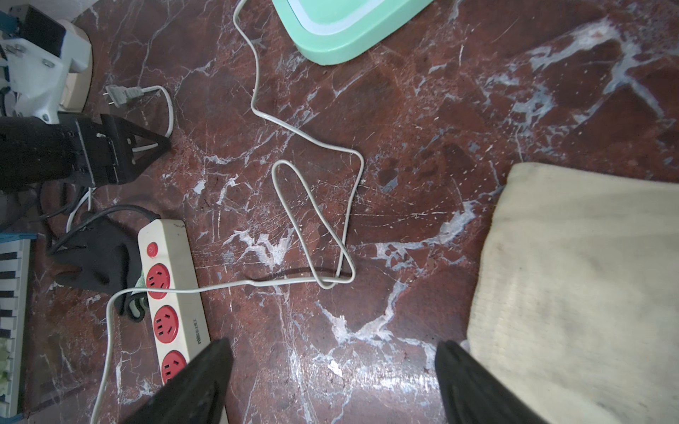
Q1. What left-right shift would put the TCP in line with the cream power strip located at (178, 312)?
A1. Left: 16.6 centimeters

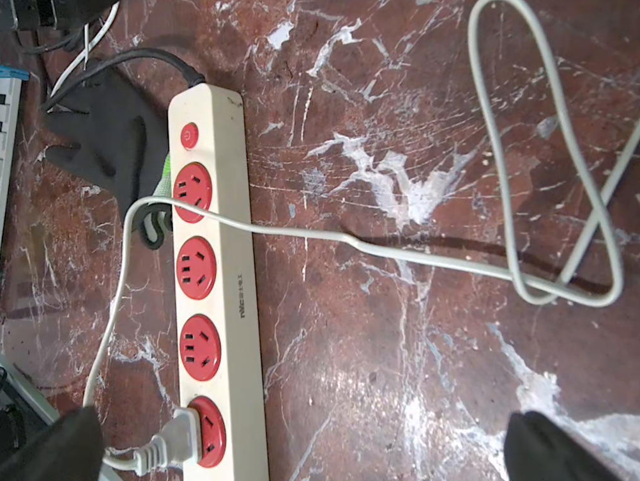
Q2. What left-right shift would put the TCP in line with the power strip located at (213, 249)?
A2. Left: 5.5 centimeters

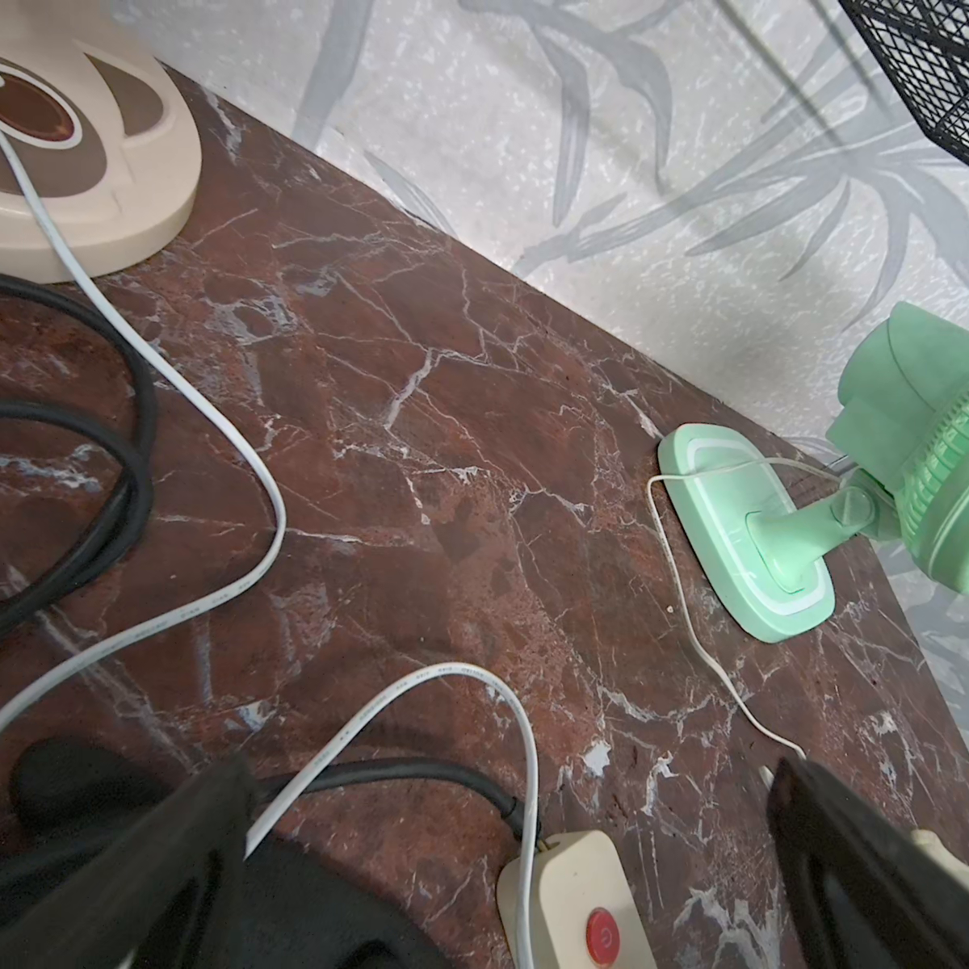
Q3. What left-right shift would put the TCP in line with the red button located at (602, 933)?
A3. Right: 3.6 centimeters

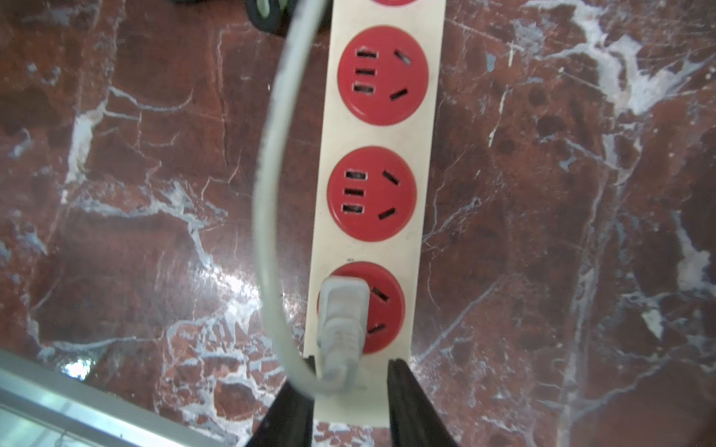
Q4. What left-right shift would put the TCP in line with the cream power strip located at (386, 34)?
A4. Right: 1.4 centimeters

